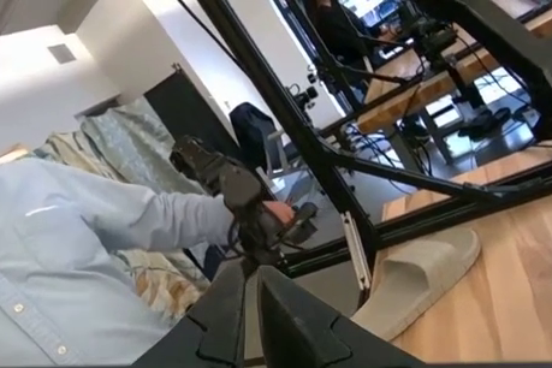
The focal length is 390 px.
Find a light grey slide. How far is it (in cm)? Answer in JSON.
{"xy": [428, 266], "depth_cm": 56.7}
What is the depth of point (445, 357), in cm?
49.1
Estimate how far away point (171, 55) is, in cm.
365.4
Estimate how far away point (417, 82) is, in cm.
156.6
